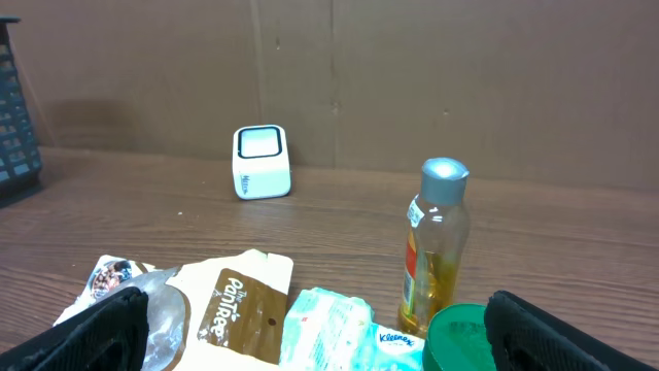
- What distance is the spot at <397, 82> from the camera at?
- It's roughly 55.9 centimeters from the lens.
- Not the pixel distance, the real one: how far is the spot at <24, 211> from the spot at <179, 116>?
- Around 31.1 centimeters.
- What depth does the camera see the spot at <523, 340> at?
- 7.7 centimeters from the camera.
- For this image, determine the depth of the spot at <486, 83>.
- Roughly 52.5 centimeters.
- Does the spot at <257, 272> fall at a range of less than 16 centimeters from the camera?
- No
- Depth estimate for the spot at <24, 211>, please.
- It's about 53.3 centimeters away.
